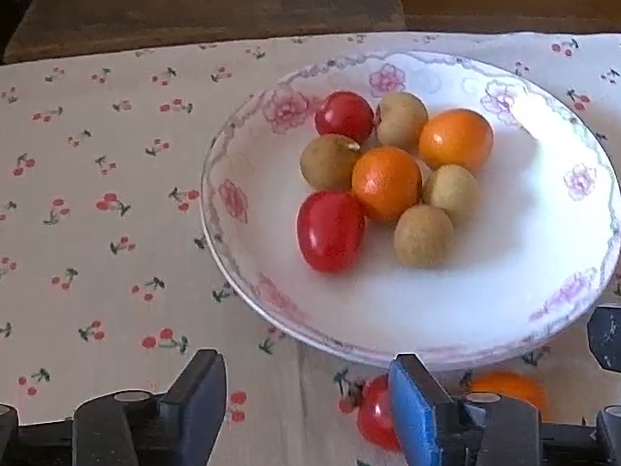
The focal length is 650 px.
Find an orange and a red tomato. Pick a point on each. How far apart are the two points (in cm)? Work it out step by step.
Orange: pixel (459, 137), depth ≈ 29.3 cm
Red tomato: pixel (330, 222), depth ≈ 26.9 cm
Gap across the image ≈ 7.3 cm
Depth gap = 29.3 - 26.9 = 2.4 cm
Total distance = √(gap across the image² + depth gap²) = √(7.3² + 2.4²) = 7.7 cm
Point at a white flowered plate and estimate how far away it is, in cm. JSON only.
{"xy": [536, 257], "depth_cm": 27.7}
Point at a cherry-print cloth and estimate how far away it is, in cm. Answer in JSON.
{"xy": [23, 257], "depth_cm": 29.4}
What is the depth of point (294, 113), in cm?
32.7
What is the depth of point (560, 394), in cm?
24.1
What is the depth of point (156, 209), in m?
0.32
